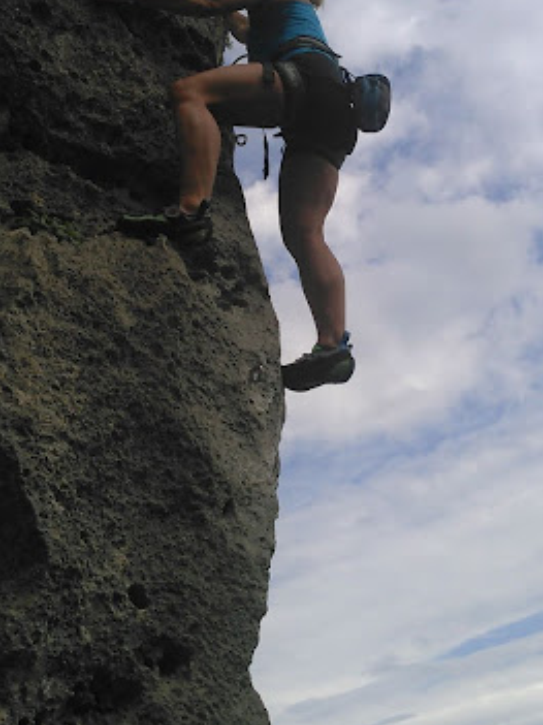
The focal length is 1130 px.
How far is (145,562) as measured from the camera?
4.00 meters

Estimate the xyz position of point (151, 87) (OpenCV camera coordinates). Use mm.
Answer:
(-518, -1184, 4810)

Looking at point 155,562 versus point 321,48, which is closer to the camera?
point 155,562

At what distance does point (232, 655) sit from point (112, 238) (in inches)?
63.6

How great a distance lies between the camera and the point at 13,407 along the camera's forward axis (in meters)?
3.77

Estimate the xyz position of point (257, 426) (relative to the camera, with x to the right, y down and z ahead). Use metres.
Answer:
(-0.06, 0.25, 4.52)

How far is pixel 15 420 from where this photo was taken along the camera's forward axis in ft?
12.3

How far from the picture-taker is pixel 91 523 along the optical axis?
3892mm

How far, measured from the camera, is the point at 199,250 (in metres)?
4.68

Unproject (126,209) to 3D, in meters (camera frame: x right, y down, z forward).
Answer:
(-0.60, -0.63, 4.65)

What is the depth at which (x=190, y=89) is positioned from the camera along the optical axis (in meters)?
4.78

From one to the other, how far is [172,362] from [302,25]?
1962mm

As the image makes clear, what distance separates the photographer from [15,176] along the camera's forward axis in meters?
4.37

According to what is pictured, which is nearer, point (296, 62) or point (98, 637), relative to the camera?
point (98, 637)

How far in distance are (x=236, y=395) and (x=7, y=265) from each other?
103cm

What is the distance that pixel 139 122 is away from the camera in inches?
185

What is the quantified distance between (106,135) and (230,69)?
2.21ft

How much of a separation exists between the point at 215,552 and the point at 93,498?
520mm

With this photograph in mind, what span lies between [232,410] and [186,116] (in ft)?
4.12

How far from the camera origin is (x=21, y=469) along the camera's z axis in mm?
3737

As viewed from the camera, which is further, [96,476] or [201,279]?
[201,279]
